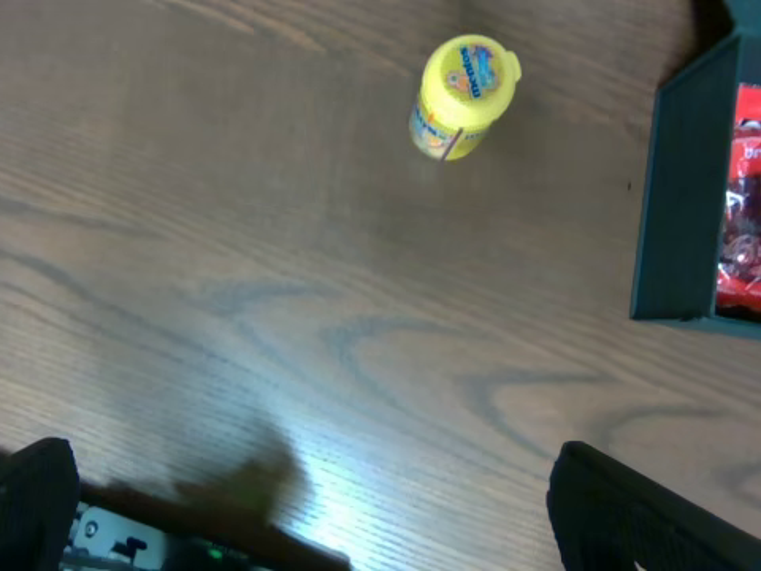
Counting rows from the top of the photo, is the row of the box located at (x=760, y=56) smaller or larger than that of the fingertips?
smaller

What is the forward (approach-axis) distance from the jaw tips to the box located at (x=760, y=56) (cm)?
29.4

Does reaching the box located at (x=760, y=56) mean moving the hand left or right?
right

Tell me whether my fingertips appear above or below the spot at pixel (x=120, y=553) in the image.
above

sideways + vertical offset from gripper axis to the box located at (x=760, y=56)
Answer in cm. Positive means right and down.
[29.4, -6.0]

